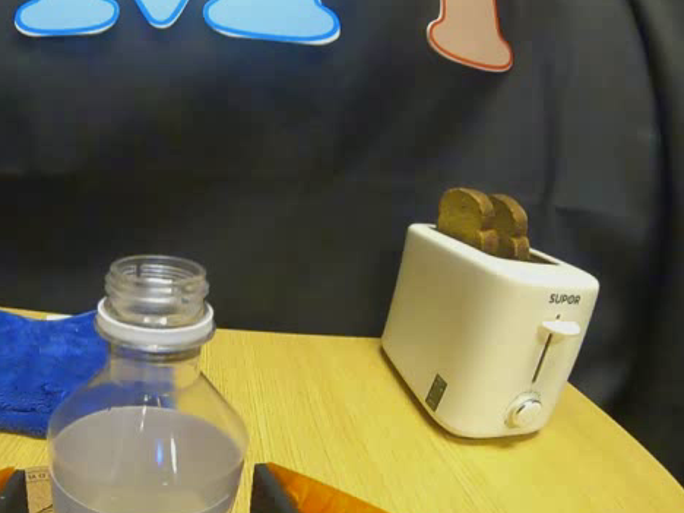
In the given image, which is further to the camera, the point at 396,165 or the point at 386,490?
the point at 396,165

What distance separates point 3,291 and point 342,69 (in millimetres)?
482

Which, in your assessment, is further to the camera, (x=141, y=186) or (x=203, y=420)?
(x=141, y=186)

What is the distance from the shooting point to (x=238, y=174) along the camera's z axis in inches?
18.39

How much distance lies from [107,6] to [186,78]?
12.4 cm

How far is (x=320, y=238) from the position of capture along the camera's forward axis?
0.514 meters

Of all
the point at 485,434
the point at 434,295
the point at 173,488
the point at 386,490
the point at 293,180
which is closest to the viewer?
the point at 173,488

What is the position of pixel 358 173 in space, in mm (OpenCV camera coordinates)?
(22, -100, 504)

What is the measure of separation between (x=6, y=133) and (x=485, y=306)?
1.592 ft

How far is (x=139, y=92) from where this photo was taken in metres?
0.411

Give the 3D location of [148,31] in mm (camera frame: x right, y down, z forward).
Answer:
(-170, -264, 394)

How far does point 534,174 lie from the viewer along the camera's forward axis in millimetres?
565

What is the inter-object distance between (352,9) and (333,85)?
10.6cm

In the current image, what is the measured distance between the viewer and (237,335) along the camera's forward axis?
1.669ft

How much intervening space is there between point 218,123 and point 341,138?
0.427ft

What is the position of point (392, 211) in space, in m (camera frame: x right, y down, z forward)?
(0.059, -0.057, 0.528)

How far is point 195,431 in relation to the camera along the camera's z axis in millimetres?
101

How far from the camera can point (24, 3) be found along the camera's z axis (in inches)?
13.35

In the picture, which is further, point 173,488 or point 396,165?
point 396,165

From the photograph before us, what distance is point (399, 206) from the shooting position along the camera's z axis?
52.8cm

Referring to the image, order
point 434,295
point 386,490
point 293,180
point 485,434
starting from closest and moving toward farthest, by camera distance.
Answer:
point 386,490
point 485,434
point 434,295
point 293,180

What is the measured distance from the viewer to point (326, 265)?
1.725ft

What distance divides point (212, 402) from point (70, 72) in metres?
0.439
